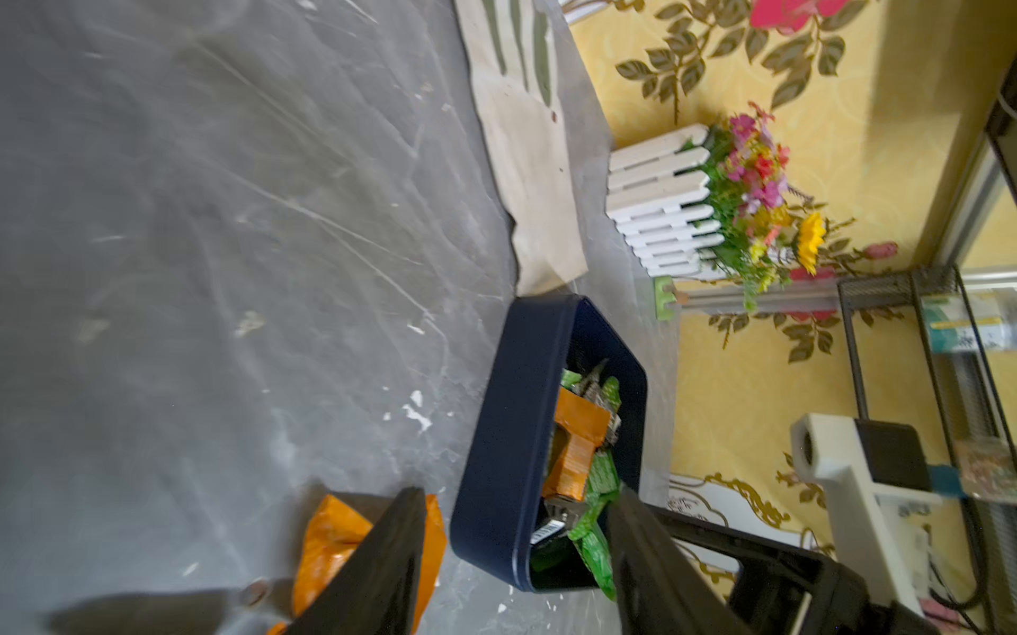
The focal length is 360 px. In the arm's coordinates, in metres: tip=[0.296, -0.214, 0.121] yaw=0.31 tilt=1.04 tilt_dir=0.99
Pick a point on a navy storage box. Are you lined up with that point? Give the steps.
Navy storage box: at (556, 336)
Going straight down, the gripper lands at: (310, 439)
Offset right in the picture ≈ 0.137 m
Offset up in the picture ≈ 0.047 m
Picture right, in the arm's axes = (cos(yaw), sin(yaw)) = (cos(0.31), sin(0.31)) = (0.952, 0.305)
Picture up, in the arm's axes = (-sin(yaw), cos(yaw)) = (-0.305, 0.952)
Move = offset right × picture right + offset up × picture up = 0.137 × (0.952, 0.305) + 0.047 × (-0.305, 0.952) = (0.116, 0.087) m
New position = tip + move = (0.296, -0.214) + (0.116, 0.087) = (0.412, -0.127) m
Distance to move = √(0.116² + 0.087²) = 0.145 m
Lined up (within 0.02 m)? 0.145 ≥ 0.02, so no
